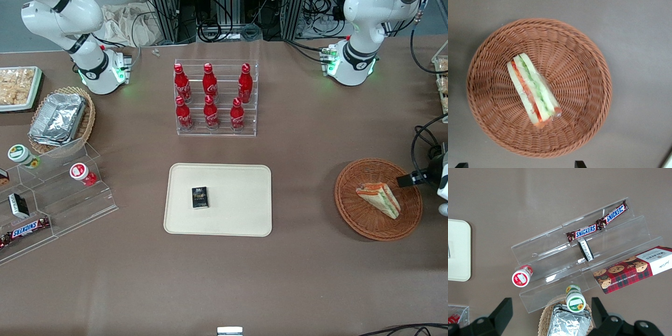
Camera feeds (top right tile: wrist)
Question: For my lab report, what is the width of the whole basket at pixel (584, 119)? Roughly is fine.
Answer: 288 mm

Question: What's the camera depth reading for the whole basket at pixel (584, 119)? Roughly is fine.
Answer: 408 mm

